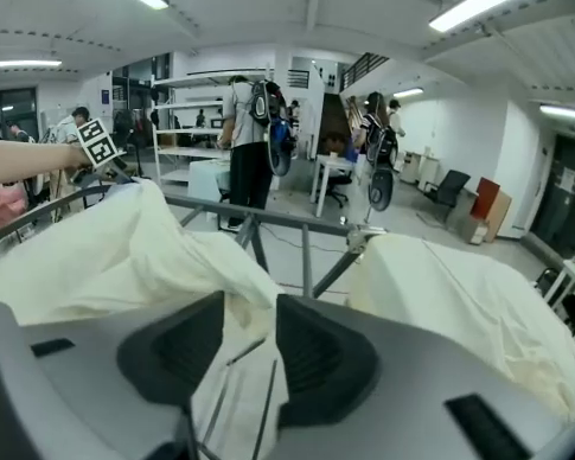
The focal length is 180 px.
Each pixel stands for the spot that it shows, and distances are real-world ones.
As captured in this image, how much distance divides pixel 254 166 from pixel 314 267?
1.011 meters

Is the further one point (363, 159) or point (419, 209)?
point (419, 209)

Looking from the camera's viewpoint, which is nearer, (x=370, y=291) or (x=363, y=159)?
(x=370, y=291)

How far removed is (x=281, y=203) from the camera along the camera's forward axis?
103.80 inches

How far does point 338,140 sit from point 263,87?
4.664 ft

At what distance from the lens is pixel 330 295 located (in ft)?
4.250

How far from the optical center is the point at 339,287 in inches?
54.17

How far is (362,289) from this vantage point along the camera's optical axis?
1.090ft

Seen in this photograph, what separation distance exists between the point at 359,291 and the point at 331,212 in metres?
2.316

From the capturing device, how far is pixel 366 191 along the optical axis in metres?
1.942

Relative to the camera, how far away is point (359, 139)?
5.722 feet

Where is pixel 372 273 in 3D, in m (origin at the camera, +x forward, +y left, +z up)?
(0.314, -0.152, -0.078)

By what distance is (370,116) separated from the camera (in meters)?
1.564

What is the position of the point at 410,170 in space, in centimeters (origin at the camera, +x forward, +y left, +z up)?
(387.5, -303.4, 134.1)

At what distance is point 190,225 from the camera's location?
5.778 feet

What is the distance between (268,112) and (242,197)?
0.770 m

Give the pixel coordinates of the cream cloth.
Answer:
[108,250]

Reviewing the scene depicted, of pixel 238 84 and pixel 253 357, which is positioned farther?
pixel 238 84
